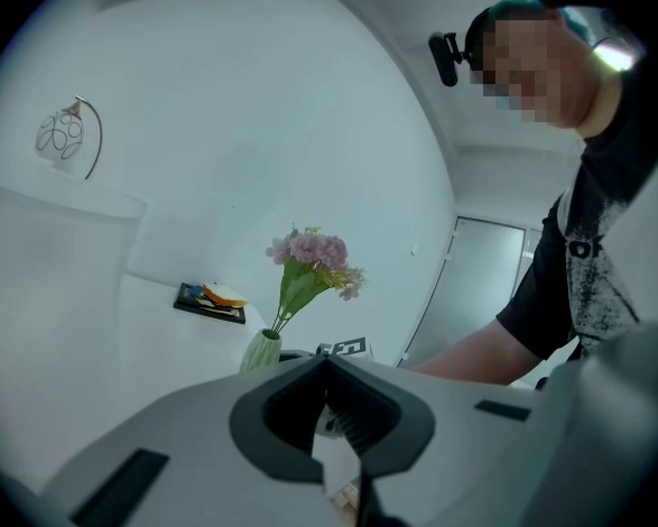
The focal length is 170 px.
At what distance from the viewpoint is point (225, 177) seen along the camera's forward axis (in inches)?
18.12

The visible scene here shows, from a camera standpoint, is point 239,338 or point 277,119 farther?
point 277,119

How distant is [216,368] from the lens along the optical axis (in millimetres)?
261

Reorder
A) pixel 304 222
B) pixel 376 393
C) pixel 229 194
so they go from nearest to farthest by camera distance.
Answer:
pixel 376 393 < pixel 229 194 < pixel 304 222

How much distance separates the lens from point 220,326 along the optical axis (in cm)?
38.7

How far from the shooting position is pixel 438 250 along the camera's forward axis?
5.821ft

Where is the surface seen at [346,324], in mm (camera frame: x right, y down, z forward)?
(115, 386, 1028)

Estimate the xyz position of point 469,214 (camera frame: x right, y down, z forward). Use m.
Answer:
(1.851, -0.658, 1.853)

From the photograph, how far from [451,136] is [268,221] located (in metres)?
2.692

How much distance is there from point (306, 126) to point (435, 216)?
1.472 metres

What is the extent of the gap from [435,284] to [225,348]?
2.246 metres

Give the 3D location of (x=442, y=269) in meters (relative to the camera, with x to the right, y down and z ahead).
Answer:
(1.437, 0.069, 1.936)

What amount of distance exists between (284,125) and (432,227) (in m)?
1.528

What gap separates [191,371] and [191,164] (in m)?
0.552

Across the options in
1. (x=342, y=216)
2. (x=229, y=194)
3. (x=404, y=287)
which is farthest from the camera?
(x=404, y=287)

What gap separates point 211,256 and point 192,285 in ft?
0.395

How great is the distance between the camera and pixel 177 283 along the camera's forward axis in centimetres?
43.8

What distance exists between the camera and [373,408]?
0.060m

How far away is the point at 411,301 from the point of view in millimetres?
1589

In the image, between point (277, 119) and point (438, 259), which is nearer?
point (277, 119)

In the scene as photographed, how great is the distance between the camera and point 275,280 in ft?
2.169

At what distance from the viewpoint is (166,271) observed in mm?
410

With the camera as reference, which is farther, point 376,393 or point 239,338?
point 239,338
